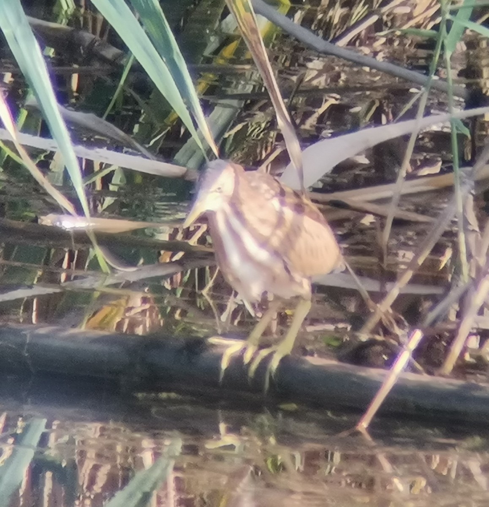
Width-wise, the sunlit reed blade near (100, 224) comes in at 0.014 m.
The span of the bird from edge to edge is 0.120 m.
